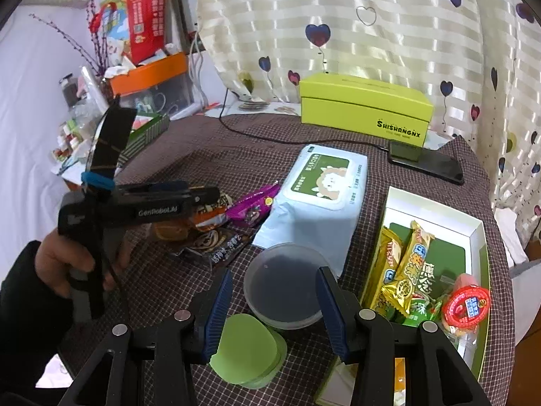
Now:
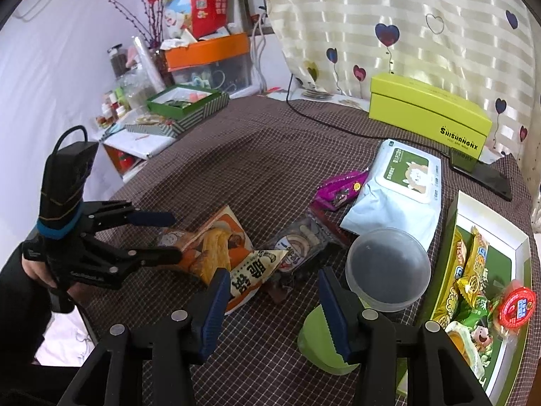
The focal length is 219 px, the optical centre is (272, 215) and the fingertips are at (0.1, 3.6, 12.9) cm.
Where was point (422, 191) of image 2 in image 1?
[334, 197]
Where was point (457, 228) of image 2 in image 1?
[391, 227]
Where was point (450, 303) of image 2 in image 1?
[379, 310]
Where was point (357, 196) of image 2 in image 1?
[269, 211]
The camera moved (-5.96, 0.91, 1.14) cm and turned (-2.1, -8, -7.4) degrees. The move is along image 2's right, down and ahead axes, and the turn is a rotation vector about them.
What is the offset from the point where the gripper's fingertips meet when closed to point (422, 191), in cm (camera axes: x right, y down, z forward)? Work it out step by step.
Match in image 1: (334, 197)
Lens distortion: too large to triangulate
Depth by eye ≈ 17.7 cm
Right of the camera ≈ 14.7 cm
Down from the camera ≈ -2.3 cm
From the fingertips = (right, down, depth) - fingertips = (14.7, -2.3, 17.7) - (0.1, 3.6, 12.9) = (14.6, -5.9, 4.8) cm
Is that point where the fingertips would close? no
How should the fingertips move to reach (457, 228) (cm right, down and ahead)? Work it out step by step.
Match in image 1: (391, 227)
Lens distortion: too large to triangulate
Depth by eye ≈ 20.5 cm
Right of the camera ≈ 23.7 cm
Down from the camera ≈ 1.7 cm
From the fingertips = (right, down, depth) - fingertips = (23.7, 1.7, 20.5) - (0.1, 3.6, 12.9) = (23.6, -1.9, 7.6) cm
Is that point where the fingertips would close? no
